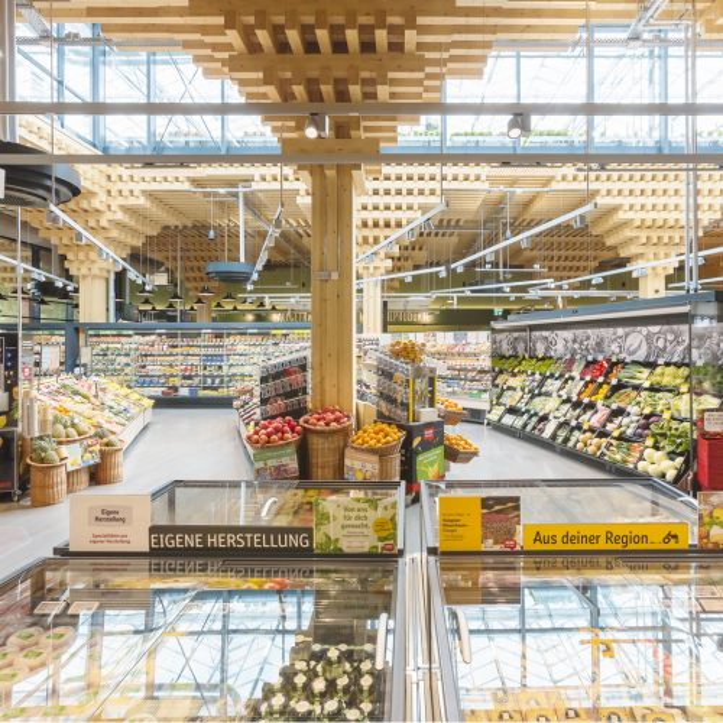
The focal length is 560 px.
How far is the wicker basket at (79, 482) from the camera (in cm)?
692.2
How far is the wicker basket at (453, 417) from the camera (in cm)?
749.6
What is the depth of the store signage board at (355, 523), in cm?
240.4
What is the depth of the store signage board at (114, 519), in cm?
243.8
